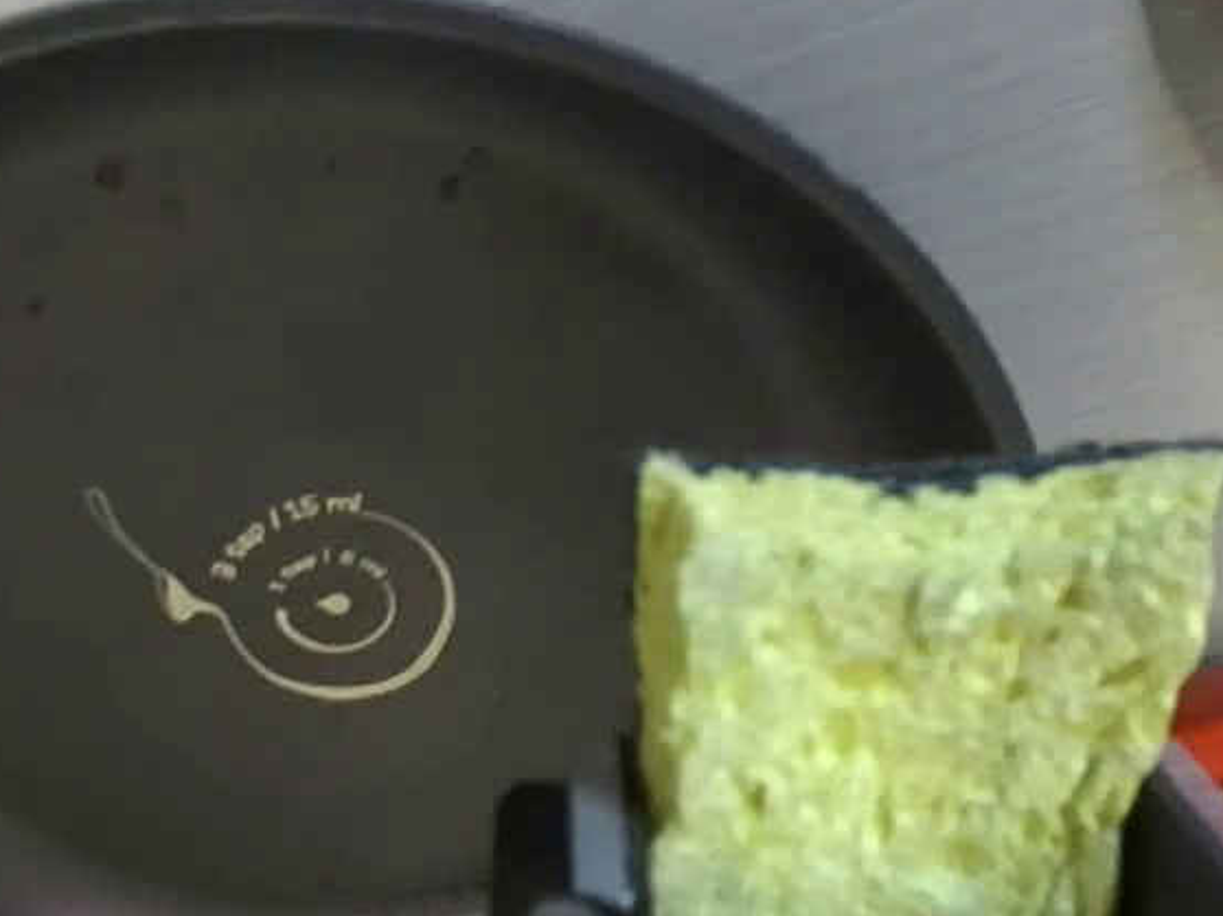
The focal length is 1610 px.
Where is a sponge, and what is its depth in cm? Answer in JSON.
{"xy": [919, 630], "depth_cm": 14.1}
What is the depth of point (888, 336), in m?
0.333
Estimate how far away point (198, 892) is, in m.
0.448
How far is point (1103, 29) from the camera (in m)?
0.322
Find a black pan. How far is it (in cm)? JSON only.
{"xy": [130, 378], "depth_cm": 34.9}
